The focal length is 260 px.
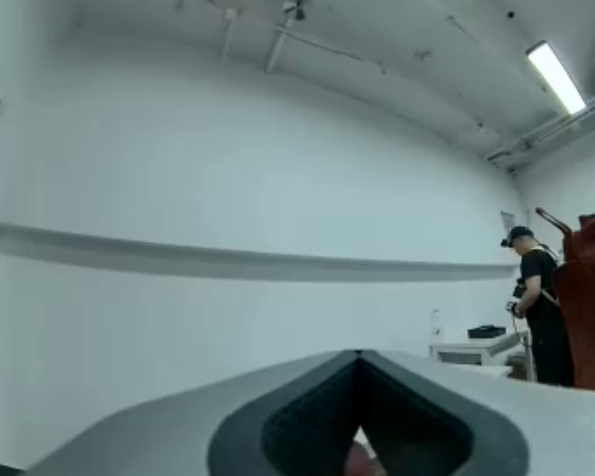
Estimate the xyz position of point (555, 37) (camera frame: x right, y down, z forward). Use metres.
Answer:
(2.251, -1.842, 1.262)

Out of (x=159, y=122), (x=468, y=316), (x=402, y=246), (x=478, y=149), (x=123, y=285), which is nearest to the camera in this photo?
(x=123, y=285)

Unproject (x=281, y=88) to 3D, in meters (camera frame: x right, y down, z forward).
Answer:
(-0.161, -1.190, 1.933)

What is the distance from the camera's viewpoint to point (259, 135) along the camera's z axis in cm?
175.9

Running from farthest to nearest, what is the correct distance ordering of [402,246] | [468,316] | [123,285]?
[468,316], [402,246], [123,285]

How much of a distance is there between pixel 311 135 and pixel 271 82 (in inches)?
21.78

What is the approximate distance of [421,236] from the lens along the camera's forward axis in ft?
6.62

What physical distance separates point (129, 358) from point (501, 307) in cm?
331.2

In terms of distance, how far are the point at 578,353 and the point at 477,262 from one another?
102.29 inches

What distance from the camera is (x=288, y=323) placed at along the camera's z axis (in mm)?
1618

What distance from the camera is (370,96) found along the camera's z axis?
7.120 ft

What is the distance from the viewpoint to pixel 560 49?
52.57 inches

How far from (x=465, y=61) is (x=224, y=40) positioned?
211.3cm

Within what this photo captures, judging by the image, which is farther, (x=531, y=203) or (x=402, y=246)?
(x=531, y=203)

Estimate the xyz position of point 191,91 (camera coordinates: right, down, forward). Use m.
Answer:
(-0.770, -0.989, 1.661)

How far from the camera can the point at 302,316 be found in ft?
5.44

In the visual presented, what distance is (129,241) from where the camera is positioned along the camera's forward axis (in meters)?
1.34

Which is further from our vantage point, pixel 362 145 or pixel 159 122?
pixel 362 145

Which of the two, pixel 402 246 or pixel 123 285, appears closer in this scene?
pixel 123 285

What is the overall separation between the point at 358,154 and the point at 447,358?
6.178 feet

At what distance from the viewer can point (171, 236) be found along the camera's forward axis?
140.9cm

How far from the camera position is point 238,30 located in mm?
1636

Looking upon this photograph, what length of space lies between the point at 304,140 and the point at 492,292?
251.2 centimetres
